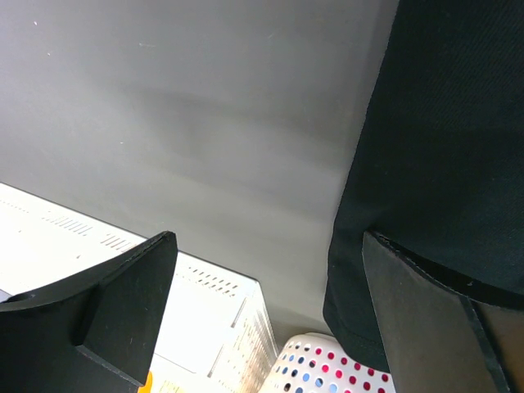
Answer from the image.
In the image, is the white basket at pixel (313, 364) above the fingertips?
no
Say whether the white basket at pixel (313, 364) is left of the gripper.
no
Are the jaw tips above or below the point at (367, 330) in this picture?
above
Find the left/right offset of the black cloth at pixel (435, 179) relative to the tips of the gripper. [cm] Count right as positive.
5.7
